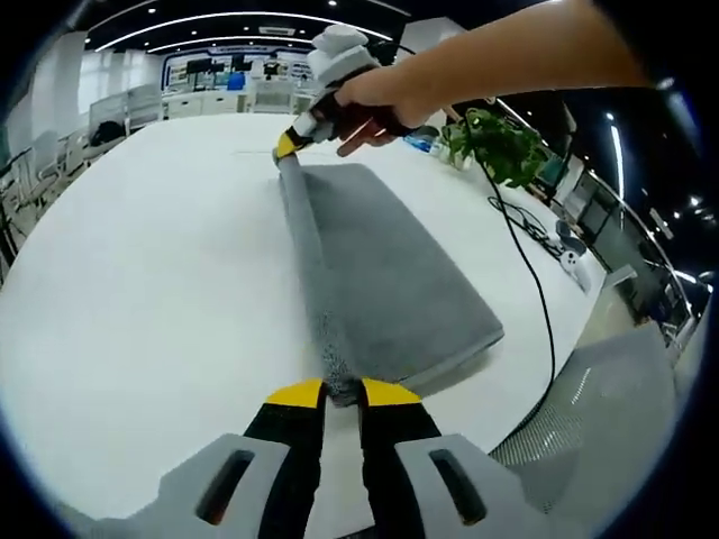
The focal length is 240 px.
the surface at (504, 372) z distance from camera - 19 centimeters
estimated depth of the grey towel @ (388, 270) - 22 centimeters
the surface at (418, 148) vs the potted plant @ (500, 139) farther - The surface at (418, 148)
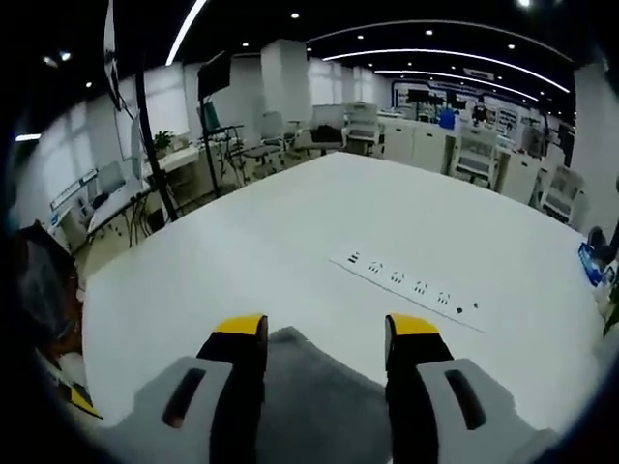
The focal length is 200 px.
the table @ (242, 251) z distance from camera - 40 centimeters
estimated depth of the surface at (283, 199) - 58 centimeters
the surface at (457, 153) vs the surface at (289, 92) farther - The surface at (289, 92)
